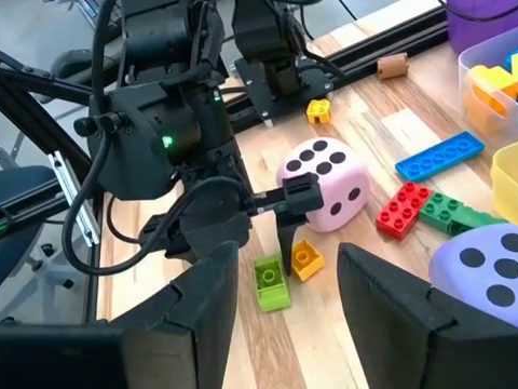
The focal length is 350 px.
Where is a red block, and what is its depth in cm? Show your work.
Location: (396, 220)
Edges: (386, 233), (421, 186)
Size in pixels = √((421 − 386)² + (233 − 186)²) = 59 px
Physical size ≈ 6.7 cm
Distance = focal length × physical size / size in pixels = 350 × 6.7 / 59 = 39.7 cm
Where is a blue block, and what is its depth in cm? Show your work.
Location: (461, 147)
Edges: (401, 175), (477, 139)
Size in pixels = √((477 − 401)² + (175 − 139)²) = 84 px
Physical size ≈ 10.1 cm
Distance = focal length × physical size / size in pixels = 350 × 10.1 / 84 = 42.1 cm
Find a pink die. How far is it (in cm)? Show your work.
Location: (324, 157)
Edges: (300, 145), (352, 216)
Size in pixels = √((352 − 300)² + (216 − 145)²) = 88 px
Physical size ≈ 10.0 cm
Distance = focal length × physical size / size in pixels = 350 × 10.0 / 88 = 39.8 cm
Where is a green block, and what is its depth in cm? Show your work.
Location: (271, 281)
Edges: (264, 257), (276, 309)
Size in pixels = √((276 − 264)² + (309 − 257)²) = 53 px
Physical size ≈ 5.8 cm
Distance = focal length × physical size / size in pixels = 350 × 5.8 / 53 = 38.3 cm
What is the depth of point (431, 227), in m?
0.380
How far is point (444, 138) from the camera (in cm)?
44.6
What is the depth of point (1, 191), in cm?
126.9
